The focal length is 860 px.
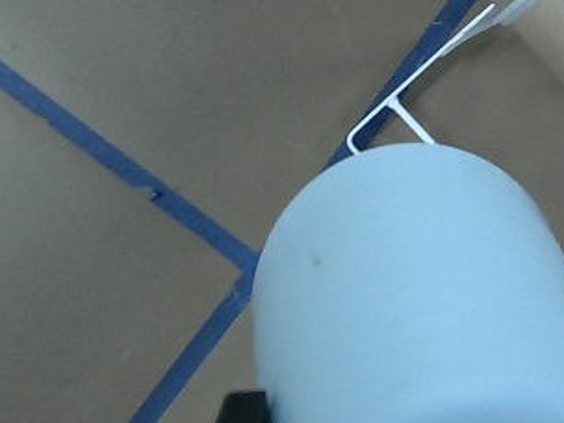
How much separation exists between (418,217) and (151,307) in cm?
25.4

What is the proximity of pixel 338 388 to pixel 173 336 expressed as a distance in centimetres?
26.9

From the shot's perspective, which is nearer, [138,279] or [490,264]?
[490,264]

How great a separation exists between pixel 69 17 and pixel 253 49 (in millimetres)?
82

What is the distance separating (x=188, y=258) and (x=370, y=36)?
0.418 ft

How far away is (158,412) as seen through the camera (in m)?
0.40

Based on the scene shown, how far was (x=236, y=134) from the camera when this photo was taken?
1.267ft

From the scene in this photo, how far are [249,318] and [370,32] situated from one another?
0.14 m

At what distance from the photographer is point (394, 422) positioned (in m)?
0.13

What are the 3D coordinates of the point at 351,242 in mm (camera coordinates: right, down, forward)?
(13, 6, 163)

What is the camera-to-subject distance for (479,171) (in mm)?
179

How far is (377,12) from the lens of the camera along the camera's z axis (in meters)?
0.37

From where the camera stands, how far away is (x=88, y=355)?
0.40 meters

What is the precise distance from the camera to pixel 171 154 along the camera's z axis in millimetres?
390

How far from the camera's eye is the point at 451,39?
14.27 inches

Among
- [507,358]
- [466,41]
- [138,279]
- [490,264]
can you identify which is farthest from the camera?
[138,279]

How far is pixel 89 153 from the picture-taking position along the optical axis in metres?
0.39

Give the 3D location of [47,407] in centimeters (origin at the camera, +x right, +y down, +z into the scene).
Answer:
(-10.2, 8.5, 40.8)

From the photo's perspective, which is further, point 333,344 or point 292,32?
point 292,32

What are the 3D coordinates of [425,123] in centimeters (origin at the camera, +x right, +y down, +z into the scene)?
(6.3, -3.9, 37.6)

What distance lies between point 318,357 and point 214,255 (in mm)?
249

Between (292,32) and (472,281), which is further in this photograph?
(292,32)

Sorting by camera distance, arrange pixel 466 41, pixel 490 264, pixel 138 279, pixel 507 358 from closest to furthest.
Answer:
1. pixel 507 358
2. pixel 490 264
3. pixel 466 41
4. pixel 138 279
